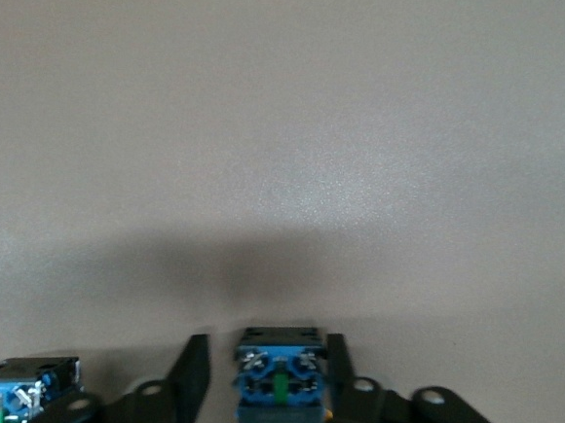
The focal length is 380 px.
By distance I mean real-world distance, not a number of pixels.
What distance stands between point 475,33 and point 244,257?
153 mm

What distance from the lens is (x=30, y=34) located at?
0.583 ft

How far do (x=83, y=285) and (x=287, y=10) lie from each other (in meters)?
0.16

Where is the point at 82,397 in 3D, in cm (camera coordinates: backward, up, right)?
(-10.8, -5.4, -5.8)

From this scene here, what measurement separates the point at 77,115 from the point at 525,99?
21.2cm

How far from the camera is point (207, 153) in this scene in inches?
6.92

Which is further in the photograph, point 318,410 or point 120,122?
point 120,122

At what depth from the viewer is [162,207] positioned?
175 mm

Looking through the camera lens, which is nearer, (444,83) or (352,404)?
(352,404)

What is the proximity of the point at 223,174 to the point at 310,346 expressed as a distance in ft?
0.28

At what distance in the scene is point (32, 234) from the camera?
0.17 m

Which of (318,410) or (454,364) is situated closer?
(318,410)

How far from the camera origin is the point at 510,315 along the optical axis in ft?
0.57

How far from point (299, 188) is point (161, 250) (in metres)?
0.07

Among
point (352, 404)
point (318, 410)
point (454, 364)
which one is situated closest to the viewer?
point (352, 404)

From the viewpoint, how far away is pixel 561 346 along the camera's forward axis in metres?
0.17

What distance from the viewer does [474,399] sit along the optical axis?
0.17 m

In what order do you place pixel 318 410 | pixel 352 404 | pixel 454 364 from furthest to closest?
pixel 454 364 → pixel 318 410 → pixel 352 404

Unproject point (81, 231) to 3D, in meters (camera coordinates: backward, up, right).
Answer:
(-0.174, -0.009, -0.092)

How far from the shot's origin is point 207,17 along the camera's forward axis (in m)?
0.18

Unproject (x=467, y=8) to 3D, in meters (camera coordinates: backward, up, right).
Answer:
(-0.178, 0.098, 0.089)

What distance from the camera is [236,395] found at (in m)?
0.17

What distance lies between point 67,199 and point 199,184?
0.200 ft
